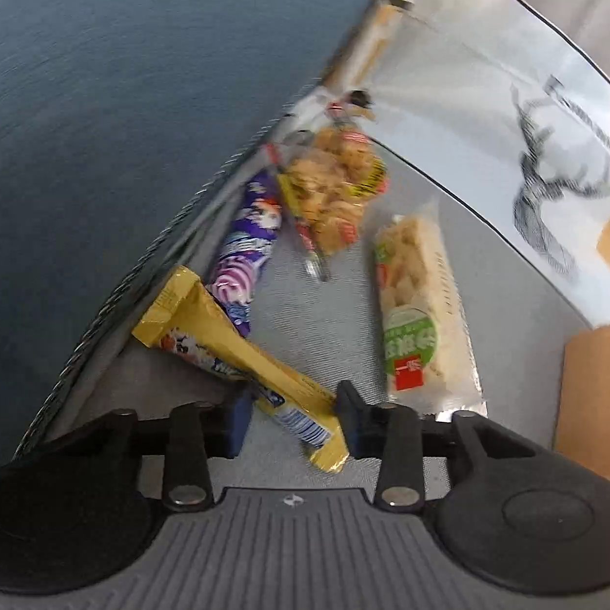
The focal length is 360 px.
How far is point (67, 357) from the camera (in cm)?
11.8
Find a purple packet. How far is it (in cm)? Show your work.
Position in the image: (247, 247)
Endpoints: (223, 244), (268, 257)
Span in pixels = √((268 − 223)² + (257 − 244)²) = 47 px
Actual span ≈ 2.6 cm
Depth = focal length × actual span ÷ span in pixels = 360 × 2.6 ÷ 47 = 19.9 cm
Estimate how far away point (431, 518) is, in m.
0.05
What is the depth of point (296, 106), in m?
0.26
